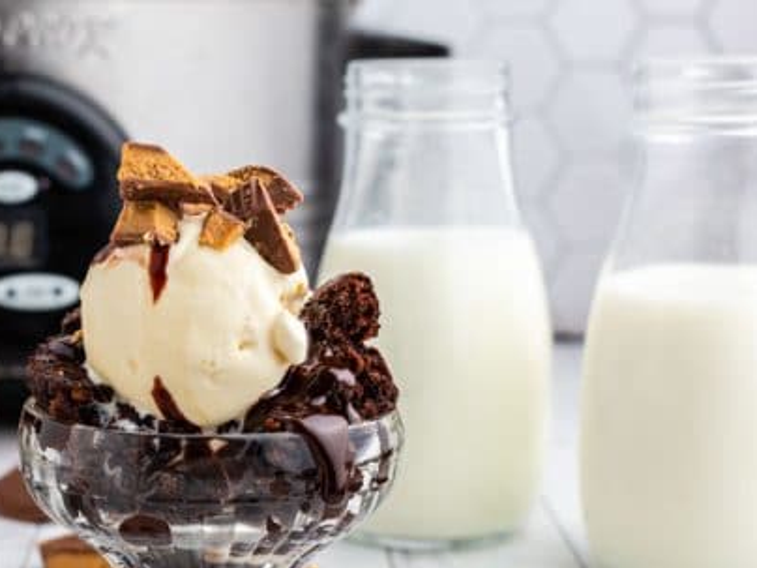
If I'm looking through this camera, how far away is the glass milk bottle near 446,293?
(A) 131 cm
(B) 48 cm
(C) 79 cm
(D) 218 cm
(C) 79 cm

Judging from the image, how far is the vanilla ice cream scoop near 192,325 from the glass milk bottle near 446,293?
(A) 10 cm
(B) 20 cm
(B) 20 cm

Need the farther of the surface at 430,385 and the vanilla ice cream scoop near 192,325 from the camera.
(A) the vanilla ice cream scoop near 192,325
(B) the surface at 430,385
(B) the surface at 430,385

